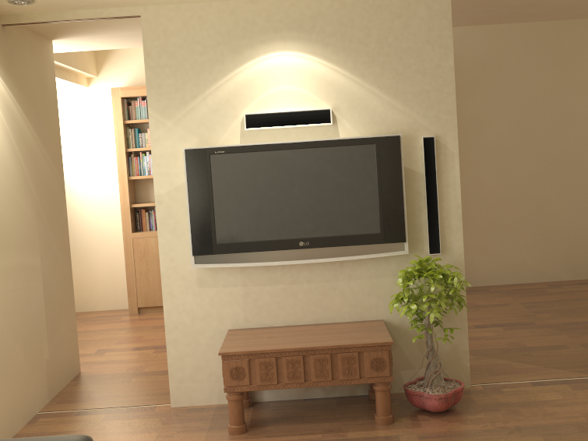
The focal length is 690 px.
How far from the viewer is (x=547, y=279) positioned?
775cm

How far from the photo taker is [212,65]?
438 centimetres

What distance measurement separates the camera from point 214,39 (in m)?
4.37

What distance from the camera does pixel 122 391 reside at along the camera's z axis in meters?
4.99

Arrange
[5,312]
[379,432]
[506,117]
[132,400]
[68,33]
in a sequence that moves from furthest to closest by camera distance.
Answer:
[506,117] → [68,33] → [132,400] → [5,312] → [379,432]

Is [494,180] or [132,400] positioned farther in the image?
[494,180]

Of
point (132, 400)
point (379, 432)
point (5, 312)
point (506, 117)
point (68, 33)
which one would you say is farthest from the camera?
point (506, 117)

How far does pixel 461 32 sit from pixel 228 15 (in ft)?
13.0

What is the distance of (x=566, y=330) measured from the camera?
5.74m

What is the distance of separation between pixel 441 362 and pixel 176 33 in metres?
2.73

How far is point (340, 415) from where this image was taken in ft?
13.9

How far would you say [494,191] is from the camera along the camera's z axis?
766 centimetres

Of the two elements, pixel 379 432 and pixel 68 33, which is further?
pixel 68 33

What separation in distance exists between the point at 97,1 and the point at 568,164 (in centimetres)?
552

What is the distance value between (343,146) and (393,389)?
1632mm

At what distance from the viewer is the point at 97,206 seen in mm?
7742

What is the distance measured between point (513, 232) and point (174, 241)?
456 cm

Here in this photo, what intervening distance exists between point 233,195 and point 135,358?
7.18ft

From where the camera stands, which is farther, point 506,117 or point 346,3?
point 506,117

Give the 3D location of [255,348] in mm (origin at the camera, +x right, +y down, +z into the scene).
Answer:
(-225, 742, 4039)

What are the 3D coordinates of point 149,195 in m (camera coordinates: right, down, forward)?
(-1.61, -0.28, 7.72)

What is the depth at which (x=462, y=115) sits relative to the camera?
759cm

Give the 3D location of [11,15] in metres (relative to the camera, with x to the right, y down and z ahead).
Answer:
(-1.79, -1.30, 4.37)
